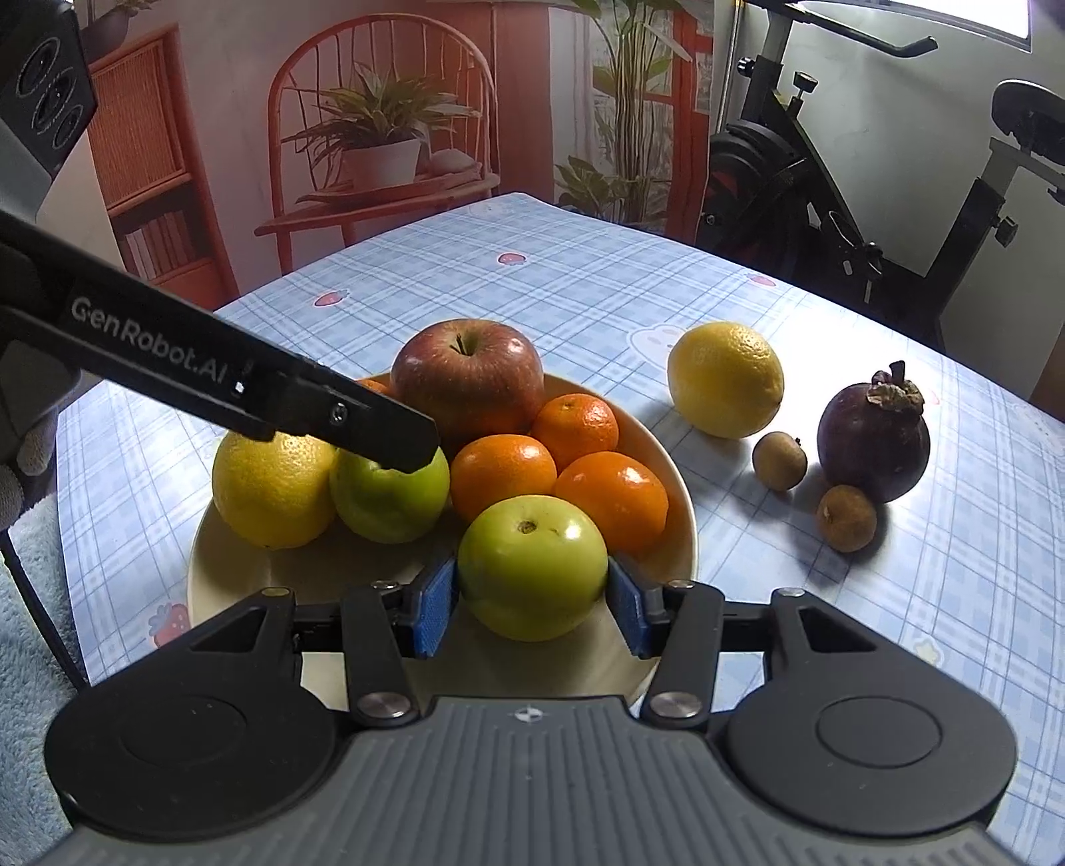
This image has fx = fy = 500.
Q: What's the minimum gripper opening that fits around the paler green apple near x=530, y=554? A rough figure will do.
A: 4 centimeters
Q: Can you tell me whether the lemon near x=726, y=377 or the paler green apple near x=530, y=554 is closer to the camera?
A: the paler green apple
Q: The bowl near x=590, y=659 to the red apple near x=474, y=374, how far? A rough figure will do.
A: 11 centimeters
